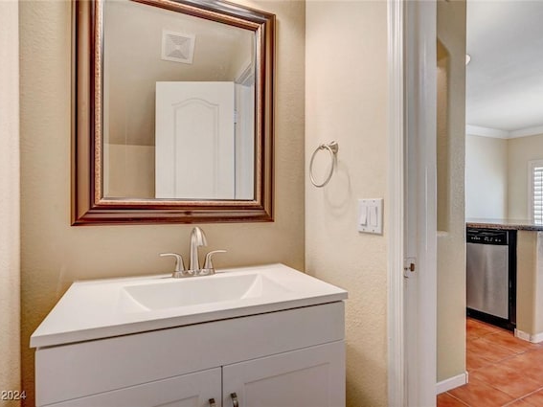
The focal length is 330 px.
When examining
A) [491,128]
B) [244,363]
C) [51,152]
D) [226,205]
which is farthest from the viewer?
[491,128]

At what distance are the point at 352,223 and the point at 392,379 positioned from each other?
528 millimetres

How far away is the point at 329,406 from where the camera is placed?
3.27ft

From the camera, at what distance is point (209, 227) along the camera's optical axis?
1389mm

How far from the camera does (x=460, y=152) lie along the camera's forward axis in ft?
6.05

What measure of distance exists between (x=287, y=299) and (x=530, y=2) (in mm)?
2616

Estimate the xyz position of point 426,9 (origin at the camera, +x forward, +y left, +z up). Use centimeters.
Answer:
(103, -50, 62)

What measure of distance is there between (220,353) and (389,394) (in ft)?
1.93

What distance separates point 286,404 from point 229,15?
1.50 m

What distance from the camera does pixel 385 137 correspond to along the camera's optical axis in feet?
3.50

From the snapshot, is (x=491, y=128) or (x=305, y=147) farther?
(x=491, y=128)

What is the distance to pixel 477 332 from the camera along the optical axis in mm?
2700

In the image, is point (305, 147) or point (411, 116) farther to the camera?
point (305, 147)

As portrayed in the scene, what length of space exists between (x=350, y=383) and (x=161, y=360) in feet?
2.58

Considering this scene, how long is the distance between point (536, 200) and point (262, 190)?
6.40 meters

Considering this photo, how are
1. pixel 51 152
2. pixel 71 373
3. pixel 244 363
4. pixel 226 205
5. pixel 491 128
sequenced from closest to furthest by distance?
pixel 71 373 < pixel 244 363 < pixel 51 152 < pixel 226 205 < pixel 491 128

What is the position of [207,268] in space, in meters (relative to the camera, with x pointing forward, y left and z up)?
(1.31, 0.26, -0.26)

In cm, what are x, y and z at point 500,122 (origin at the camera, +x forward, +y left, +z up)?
(543, -386, 137)

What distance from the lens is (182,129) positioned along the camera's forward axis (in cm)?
135

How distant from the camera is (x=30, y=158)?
114 centimetres

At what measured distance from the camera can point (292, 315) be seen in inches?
37.4

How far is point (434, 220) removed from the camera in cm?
109

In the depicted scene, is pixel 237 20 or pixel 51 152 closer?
pixel 51 152
